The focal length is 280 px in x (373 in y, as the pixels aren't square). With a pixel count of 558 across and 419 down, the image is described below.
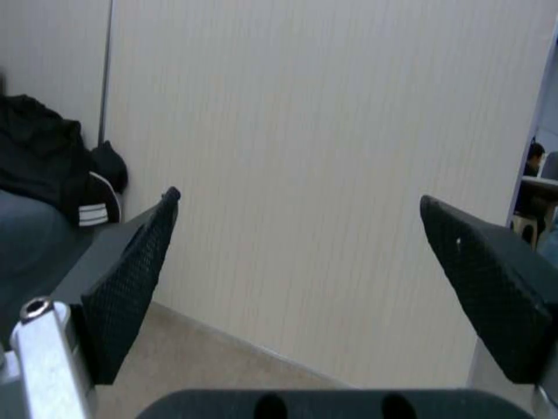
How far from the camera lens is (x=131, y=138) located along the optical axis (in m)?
1.001

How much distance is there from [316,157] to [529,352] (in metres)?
0.820

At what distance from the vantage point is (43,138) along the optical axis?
3.023 ft

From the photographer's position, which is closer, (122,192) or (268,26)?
(268,26)

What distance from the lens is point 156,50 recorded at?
949 millimetres

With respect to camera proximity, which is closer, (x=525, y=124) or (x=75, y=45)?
(x=525, y=124)

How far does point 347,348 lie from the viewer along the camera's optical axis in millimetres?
916

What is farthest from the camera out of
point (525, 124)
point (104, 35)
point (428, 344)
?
point (104, 35)

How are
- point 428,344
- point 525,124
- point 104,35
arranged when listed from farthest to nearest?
1. point 104,35
2. point 428,344
3. point 525,124

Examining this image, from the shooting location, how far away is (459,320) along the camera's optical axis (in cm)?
83.6

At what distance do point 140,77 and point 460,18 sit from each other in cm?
99.1

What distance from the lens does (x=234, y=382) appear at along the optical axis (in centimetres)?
83.1

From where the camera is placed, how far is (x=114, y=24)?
971 mm

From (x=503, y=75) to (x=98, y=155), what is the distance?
1.257 metres

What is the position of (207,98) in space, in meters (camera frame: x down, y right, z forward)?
(-0.278, -0.237, 0.930)

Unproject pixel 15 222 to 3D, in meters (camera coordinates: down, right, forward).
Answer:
(0.018, -0.627, 0.669)

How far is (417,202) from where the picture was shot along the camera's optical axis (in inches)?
32.63

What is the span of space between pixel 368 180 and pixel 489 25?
1.429ft

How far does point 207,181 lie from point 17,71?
2.700 ft

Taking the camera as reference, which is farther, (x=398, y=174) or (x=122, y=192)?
(x=122, y=192)

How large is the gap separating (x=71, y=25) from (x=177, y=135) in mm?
498

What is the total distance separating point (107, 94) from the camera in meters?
1.003

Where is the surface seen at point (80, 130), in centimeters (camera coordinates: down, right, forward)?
(-22.4, -72.5, 102.7)
